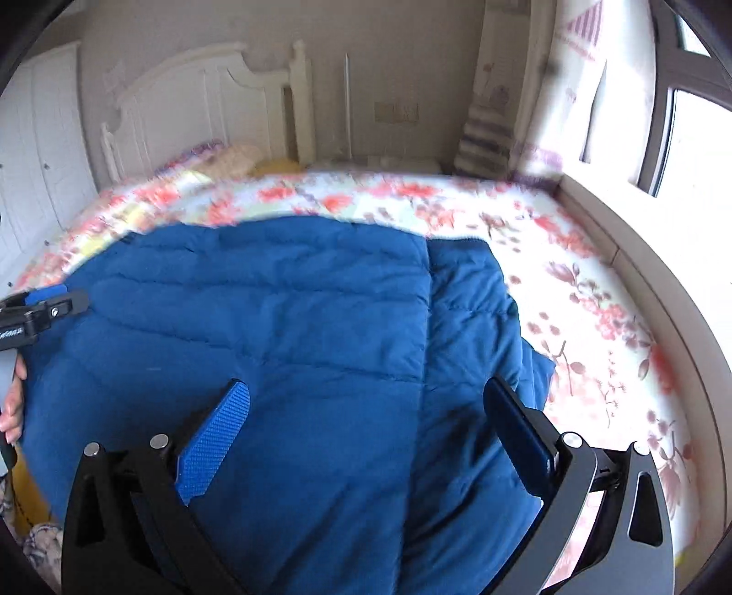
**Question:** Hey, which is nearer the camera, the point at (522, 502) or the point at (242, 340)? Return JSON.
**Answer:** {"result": "point at (522, 502)"}

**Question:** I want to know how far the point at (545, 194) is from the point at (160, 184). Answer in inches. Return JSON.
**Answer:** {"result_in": 32.5}

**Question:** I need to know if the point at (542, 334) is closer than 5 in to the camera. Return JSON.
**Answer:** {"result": false}

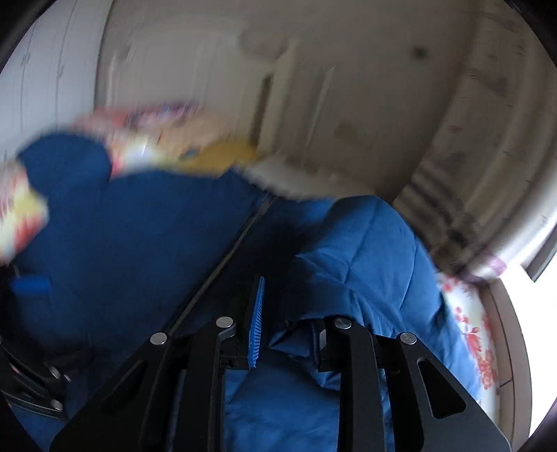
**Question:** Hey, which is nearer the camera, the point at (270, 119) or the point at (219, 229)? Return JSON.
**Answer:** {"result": "point at (219, 229)"}

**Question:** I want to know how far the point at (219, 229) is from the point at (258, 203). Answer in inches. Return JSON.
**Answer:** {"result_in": 2.9}

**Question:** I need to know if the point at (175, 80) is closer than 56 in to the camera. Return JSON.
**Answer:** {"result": true}

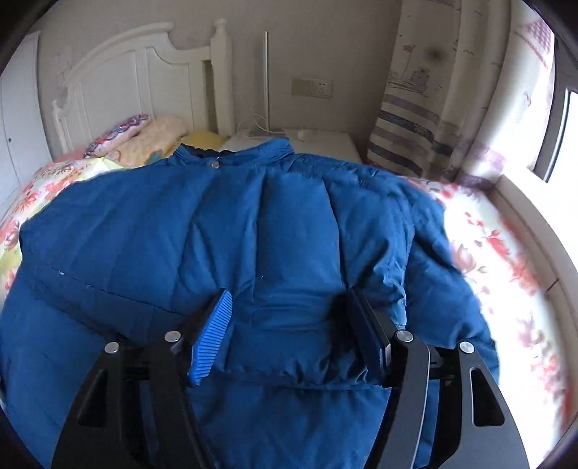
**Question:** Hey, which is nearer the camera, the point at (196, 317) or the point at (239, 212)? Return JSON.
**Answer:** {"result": "point at (196, 317)"}

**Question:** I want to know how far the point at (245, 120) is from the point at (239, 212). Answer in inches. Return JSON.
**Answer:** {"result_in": 36.7}

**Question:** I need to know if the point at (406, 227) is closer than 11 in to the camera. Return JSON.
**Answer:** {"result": true}

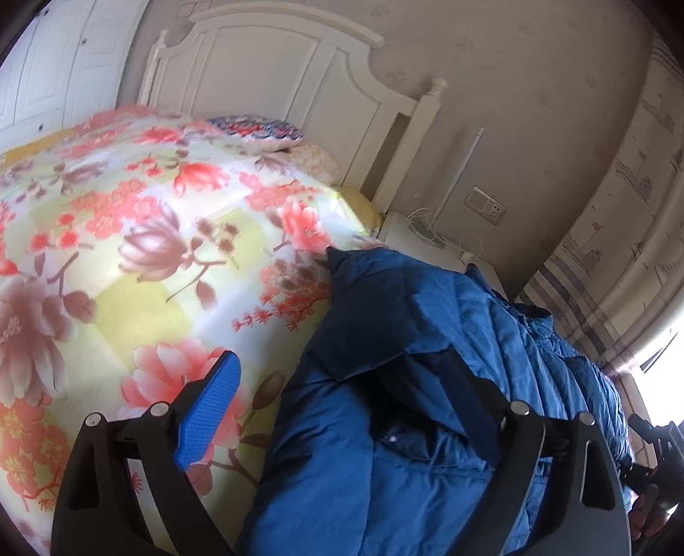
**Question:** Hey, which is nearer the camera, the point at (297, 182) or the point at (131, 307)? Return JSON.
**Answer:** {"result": "point at (131, 307)"}

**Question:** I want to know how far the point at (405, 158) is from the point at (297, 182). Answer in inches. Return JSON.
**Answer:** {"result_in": 28.1}

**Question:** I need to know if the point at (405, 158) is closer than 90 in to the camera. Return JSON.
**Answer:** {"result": true}

